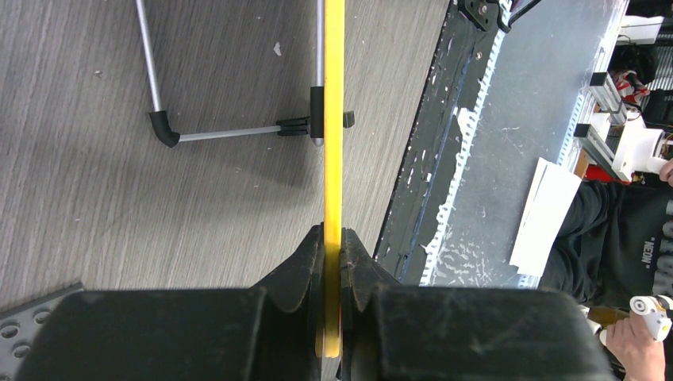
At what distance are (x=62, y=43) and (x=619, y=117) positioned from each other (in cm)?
108.0

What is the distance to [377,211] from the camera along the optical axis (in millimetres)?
403

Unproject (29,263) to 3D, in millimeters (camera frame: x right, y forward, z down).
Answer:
(-193, 213, 44)

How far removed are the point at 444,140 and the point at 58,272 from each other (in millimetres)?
416

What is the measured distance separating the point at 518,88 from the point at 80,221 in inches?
23.25

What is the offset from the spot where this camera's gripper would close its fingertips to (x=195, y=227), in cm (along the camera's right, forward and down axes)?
(-11.0, 12.4, 1.0)

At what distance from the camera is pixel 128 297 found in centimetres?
3.3

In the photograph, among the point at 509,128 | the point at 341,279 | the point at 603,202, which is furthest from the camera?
the point at 603,202

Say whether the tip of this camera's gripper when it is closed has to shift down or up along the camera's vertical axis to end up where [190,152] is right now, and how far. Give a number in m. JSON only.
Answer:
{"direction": "up", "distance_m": 0.048}

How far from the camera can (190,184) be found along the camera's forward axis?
0.27 meters

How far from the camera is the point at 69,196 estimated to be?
219 millimetres

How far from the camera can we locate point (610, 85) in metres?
0.74

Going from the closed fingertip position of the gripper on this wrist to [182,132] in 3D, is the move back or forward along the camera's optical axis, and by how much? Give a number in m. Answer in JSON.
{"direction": "forward", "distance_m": 0.104}

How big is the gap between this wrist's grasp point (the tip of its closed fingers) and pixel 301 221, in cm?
19.1

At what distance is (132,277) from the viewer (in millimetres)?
253

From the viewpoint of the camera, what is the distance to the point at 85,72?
0.21m

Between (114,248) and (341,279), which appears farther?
(114,248)

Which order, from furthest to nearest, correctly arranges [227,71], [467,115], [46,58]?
1. [467,115]
2. [227,71]
3. [46,58]

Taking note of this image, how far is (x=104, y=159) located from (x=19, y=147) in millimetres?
42

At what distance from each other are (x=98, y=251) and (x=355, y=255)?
0.21m

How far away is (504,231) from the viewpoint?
0.62m

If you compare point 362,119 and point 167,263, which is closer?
point 167,263

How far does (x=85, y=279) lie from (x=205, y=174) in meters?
0.11

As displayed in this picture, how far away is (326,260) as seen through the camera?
4.02 inches

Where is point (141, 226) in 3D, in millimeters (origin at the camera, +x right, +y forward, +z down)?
(-142, 249, 25)

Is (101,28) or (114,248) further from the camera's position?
(114,248)

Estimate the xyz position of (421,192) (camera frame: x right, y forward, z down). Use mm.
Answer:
(110, 445, 0)
